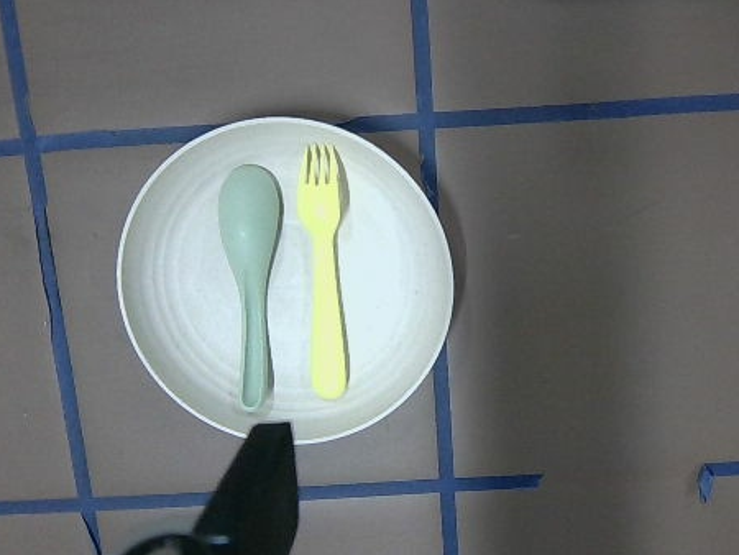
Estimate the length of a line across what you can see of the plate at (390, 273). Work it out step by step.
Actual span ≈ 20.1 cm
Edges: (117, 280), (452, 280)
Span in the image = 452 - 117 = 335 px
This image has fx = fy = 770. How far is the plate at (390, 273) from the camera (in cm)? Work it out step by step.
Depth = focal length * actual span / span in the image = 770 * 20.1 / 335 = 46.2 cm
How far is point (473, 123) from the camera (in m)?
0.462
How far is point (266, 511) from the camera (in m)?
0.125
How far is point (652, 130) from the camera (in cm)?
46.2
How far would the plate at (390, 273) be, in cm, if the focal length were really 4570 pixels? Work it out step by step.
Depth = focal length * actual span / span in the image = 4570 * 20.1 / 335 = 274.2 cm
